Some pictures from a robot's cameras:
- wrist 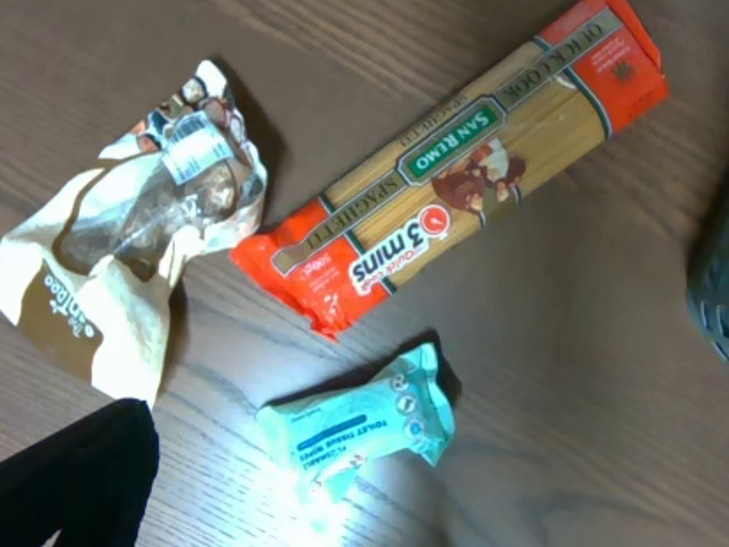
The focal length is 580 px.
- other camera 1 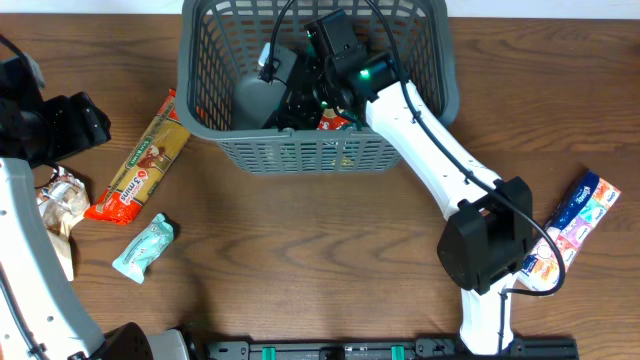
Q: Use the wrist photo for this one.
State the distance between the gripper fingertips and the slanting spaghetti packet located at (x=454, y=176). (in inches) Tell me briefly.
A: My estimate: 11.2 inches.
